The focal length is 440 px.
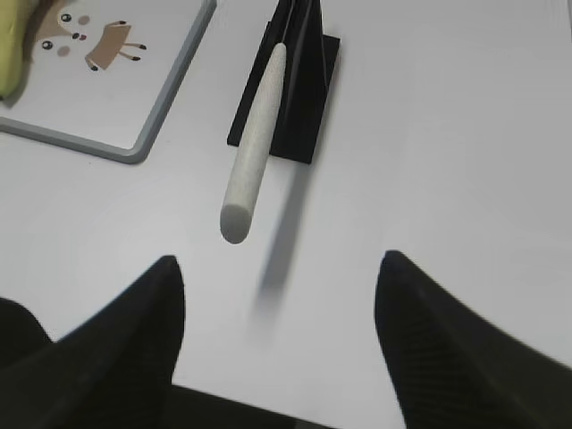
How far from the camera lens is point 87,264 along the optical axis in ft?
1.094

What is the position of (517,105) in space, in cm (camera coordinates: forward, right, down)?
(44.4, 23.1, -9.3)

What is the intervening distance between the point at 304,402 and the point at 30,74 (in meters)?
0.363

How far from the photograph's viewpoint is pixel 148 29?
43.5 cm

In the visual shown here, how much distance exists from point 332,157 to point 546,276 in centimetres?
20.3

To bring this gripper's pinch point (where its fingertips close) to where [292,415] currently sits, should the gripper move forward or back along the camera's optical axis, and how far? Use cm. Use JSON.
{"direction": "forward", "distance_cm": 18.1}

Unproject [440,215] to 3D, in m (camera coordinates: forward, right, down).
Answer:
(0.381, 0.132, 0.015)

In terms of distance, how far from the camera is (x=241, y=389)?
1.004 feet

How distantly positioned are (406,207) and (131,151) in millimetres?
239

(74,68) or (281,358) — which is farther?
(74,68)

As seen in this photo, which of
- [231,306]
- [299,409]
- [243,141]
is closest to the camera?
[243,141]

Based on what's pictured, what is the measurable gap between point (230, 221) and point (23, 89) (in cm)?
26.9

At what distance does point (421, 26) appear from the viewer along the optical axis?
483 millimetres

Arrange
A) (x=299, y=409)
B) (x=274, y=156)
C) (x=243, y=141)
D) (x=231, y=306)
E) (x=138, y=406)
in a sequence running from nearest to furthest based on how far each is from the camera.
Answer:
1. (x=138, y=406)
2. (x=243, y=141)
3. (x=299, y=409)
4. (x=231, y=306)
5. (x=274, y=156)

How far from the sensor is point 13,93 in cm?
38.8

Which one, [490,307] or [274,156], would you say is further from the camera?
[274,156]

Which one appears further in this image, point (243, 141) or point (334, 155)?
point (334, 155)

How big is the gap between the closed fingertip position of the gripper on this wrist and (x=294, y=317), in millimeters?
220

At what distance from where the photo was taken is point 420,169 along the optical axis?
0.400m

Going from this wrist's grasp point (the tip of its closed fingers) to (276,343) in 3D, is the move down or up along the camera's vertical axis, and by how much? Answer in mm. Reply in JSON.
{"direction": "down", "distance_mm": 81}

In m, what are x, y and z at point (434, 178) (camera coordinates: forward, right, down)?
(0.397, 0.133, -0.018)

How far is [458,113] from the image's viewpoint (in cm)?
43.3

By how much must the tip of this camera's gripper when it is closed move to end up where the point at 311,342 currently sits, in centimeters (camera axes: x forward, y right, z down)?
(20.3, 1.9, 8.1)

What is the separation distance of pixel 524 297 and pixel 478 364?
330mm

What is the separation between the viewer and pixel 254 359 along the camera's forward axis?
1.033ft

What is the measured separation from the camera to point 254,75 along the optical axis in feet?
1.382

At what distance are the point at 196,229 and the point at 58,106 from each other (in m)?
0.167
